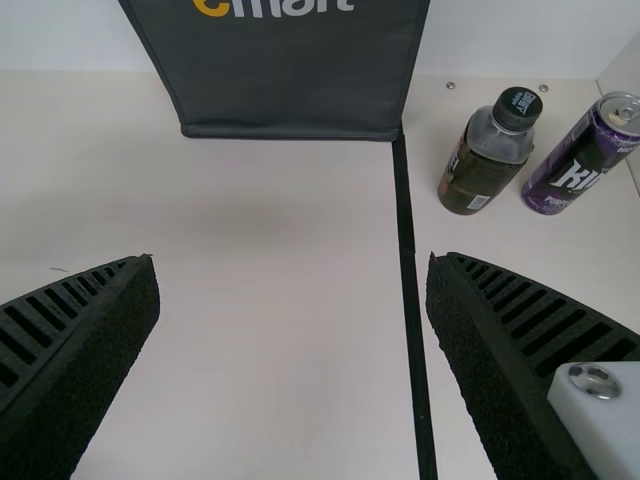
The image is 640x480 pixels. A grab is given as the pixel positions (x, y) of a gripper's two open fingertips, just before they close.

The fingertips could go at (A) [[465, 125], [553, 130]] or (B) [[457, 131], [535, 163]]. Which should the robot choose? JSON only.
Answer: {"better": "A", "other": "slips"}

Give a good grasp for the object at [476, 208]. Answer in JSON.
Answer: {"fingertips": [[465, 120], [545, 149]]}

